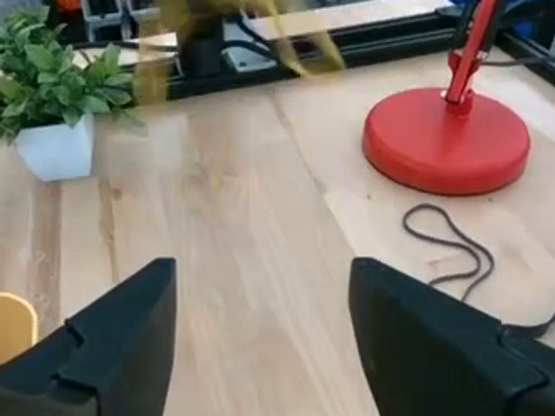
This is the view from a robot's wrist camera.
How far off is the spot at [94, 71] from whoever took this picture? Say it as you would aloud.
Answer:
forty-eight centimetres
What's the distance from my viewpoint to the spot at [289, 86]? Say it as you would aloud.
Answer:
sixty-three centimetres
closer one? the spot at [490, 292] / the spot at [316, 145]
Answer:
the spot at [490, 292]
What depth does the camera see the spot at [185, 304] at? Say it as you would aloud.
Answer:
forty centimetres
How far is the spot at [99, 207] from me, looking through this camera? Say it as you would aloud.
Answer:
forty-eight centimetres
